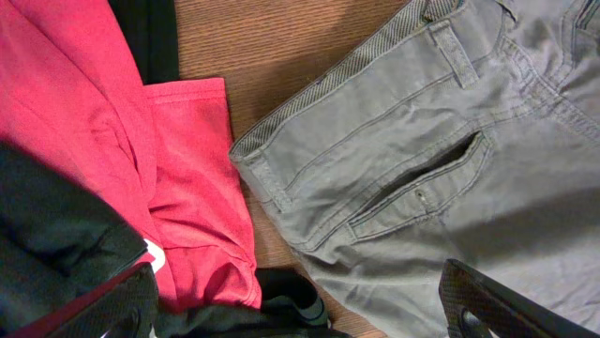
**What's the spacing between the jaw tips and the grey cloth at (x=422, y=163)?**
173 mm.

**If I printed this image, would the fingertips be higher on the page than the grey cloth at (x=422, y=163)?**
No.

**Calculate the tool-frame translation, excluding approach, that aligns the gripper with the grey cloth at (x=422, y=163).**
94 mm right; 27 mm down.

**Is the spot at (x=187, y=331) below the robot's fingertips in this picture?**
Yes.

